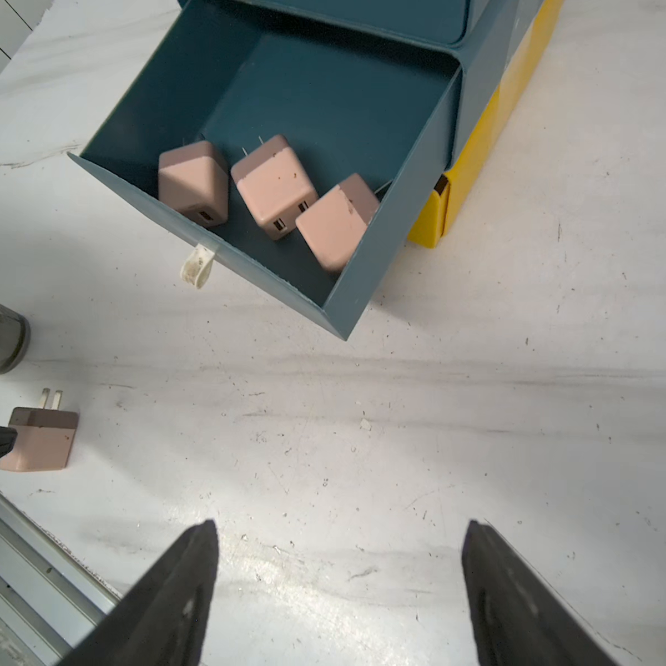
> Am I, at my fingertips, closer than 21 inches to the yellow block? (Y/N)
Y
